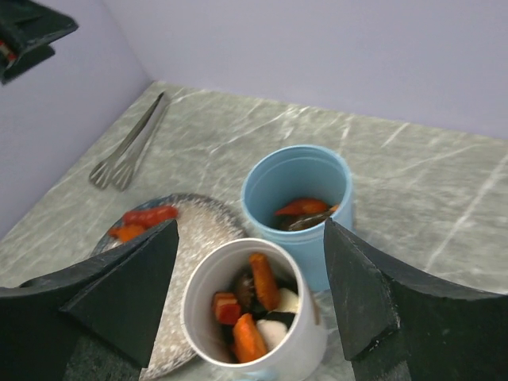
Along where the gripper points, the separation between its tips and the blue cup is 16.2 cm.
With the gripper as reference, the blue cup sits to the right.
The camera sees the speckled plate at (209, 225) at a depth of 48.4 cm.
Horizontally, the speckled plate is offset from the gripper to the left.
